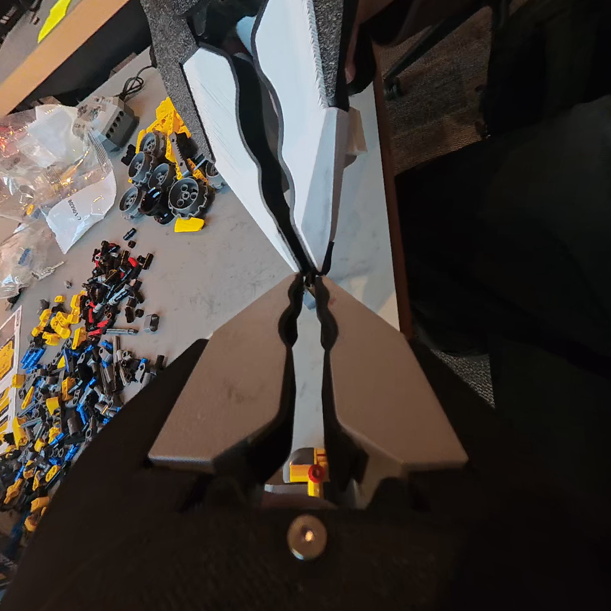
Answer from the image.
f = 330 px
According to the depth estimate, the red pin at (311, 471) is 15.1 cm from the camera.
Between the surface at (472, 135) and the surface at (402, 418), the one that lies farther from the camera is the surface at (472, 135).
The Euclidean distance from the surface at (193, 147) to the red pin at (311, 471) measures 30.4 cm.
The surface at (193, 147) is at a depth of 31.8 cm.
